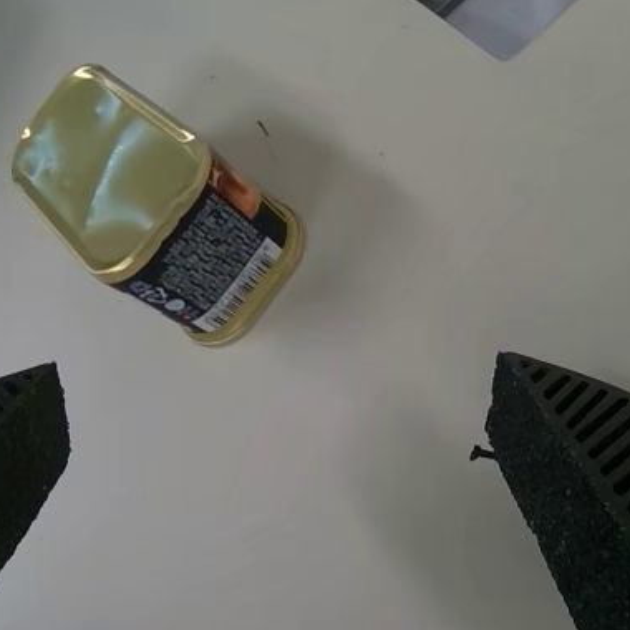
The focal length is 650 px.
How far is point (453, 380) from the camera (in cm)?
17.2
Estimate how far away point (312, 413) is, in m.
0.192
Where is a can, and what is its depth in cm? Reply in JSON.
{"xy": [158, 216], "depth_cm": 18.1}
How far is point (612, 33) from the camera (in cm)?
17.9
